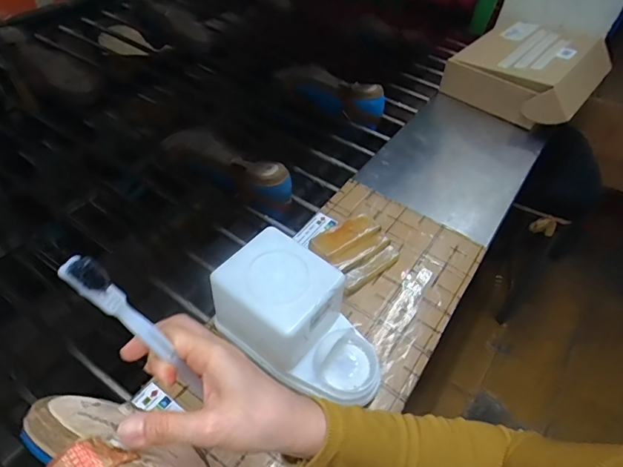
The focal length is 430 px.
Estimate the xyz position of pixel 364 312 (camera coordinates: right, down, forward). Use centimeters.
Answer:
(6.6, 9.8, 52.7)

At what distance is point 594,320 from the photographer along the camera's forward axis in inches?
65.01

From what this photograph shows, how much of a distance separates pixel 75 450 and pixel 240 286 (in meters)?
0.191

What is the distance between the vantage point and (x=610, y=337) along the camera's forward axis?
163.8 cm

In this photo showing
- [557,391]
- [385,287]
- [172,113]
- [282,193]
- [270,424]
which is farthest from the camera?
[557,391]

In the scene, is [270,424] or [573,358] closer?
[270,424]

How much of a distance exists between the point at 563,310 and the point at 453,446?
1539 mm

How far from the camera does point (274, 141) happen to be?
0.889 meters

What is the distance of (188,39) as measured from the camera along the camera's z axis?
41.15 inches

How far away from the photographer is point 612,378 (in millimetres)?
1552

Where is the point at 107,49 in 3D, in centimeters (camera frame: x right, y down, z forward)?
(-53.4, -48.4, 111.7)

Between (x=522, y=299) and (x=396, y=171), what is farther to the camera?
(x=522, y=299)

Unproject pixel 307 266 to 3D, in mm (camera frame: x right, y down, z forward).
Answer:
(-4, 34, 443)

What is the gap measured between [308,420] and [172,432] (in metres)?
0.086

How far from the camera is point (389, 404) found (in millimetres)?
457

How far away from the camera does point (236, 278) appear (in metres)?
0.417

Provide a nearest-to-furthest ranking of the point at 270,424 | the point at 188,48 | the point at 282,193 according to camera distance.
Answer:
the point at 270,424, the point at 282,193, the point at 188,48

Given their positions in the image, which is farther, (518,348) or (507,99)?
(518,348)

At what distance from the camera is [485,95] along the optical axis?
2.793ft

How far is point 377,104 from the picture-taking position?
87.6 centimetres

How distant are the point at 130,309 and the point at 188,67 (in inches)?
39.05

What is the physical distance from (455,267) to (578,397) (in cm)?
118.3

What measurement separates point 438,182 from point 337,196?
0.607 feet
